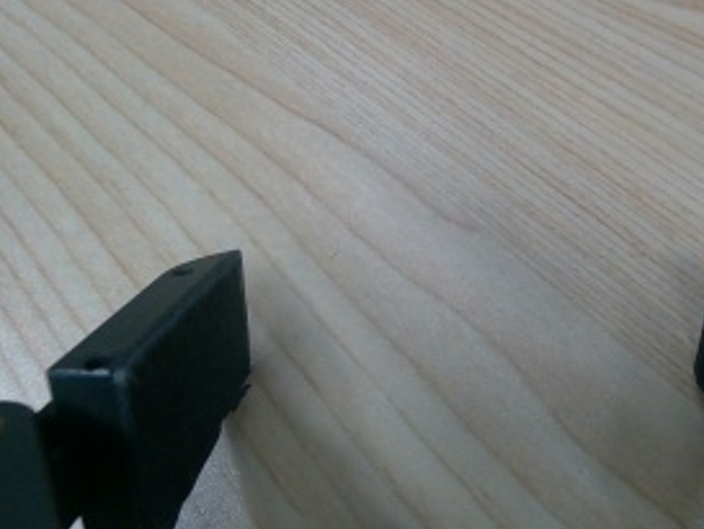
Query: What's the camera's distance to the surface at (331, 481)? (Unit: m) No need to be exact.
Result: 0.09 m.
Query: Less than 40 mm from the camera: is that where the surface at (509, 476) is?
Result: No.
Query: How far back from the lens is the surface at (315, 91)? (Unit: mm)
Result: 131 mm.
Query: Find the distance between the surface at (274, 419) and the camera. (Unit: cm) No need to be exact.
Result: 10 cm.
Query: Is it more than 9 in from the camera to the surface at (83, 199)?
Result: No.
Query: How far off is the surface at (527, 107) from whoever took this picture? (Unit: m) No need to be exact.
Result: 0.12 m.
